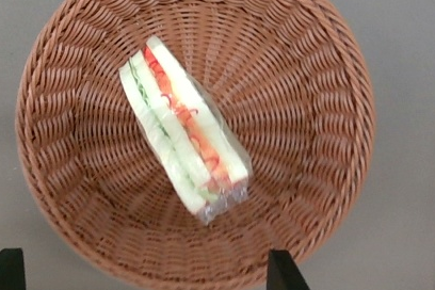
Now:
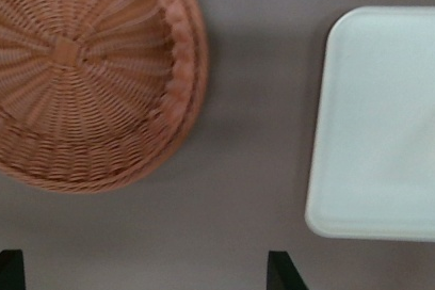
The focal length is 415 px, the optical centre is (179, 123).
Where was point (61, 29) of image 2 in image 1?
hidden
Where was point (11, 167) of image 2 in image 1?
[118, 265]
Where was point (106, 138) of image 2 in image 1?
[225, 225]
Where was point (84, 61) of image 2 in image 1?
hidden
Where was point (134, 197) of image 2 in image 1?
out of view
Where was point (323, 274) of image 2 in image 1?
out of view
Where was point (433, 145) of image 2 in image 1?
out of view
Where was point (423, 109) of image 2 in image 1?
out of view
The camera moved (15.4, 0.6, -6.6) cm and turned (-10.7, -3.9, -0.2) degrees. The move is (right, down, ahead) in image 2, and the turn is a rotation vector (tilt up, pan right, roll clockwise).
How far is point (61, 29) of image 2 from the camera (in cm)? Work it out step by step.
Match in image 1: hidden, so can't triangulate
Depth by eye ≈ 42.7 cm
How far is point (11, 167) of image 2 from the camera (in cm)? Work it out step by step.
Match in image 1: (118, 265)
Lens distortion: small
With the camera's turn undone = (118, 265) rotated by (10.7, 3.9, 0.2) degrees = (148, 182)
Disparity in x = 148 - 11 = 137 px
Pixels from centre = 148 - 179 = -31 px
Depth = (focal length · move right - pixels from centre · move ahead) / disparity = (415 · 15.4 - (-31) · (-6.6)) / 137 = (6391 - 204.6) / 137 = 6186.4 / 137 = 45.2 cm
